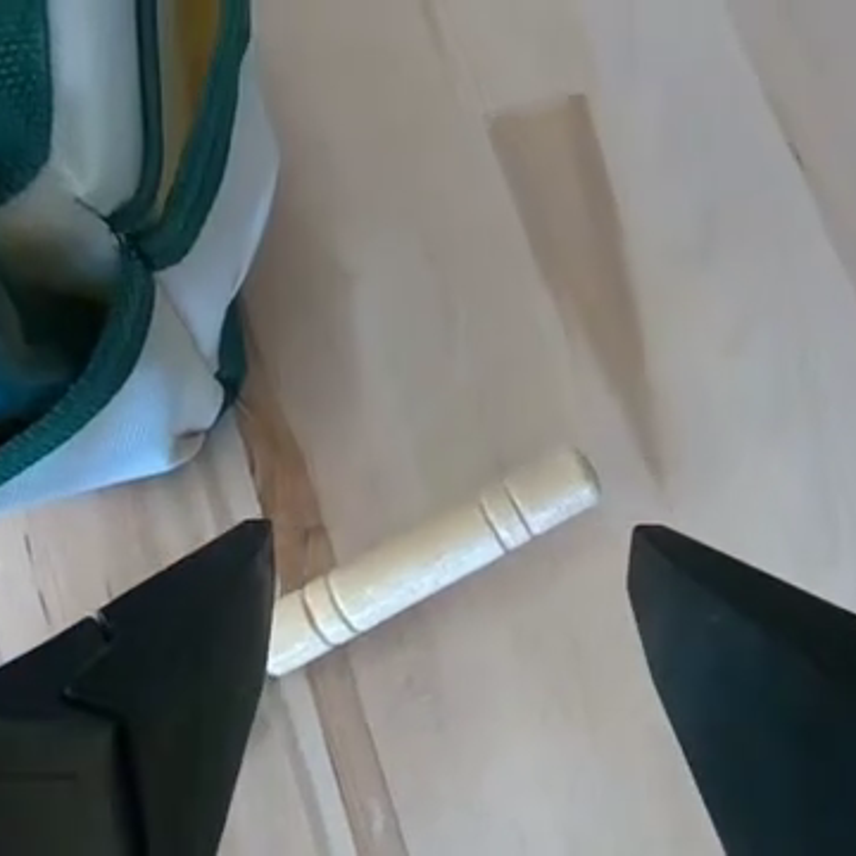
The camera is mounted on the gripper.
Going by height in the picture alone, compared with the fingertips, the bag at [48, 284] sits higher.
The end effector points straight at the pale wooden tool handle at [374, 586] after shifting 13 mm to the left and 46 mm down.
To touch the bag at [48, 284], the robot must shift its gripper 59 mm to the left, 38 mm up and 15 mm forward.
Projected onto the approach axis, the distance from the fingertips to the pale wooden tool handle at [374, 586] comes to 72 mm.
